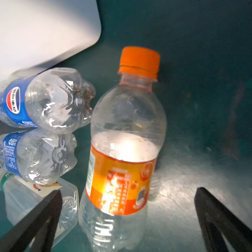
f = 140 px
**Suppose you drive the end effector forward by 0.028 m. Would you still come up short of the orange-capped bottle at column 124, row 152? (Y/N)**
N.

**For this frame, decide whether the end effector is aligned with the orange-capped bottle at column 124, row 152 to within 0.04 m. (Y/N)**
Y.

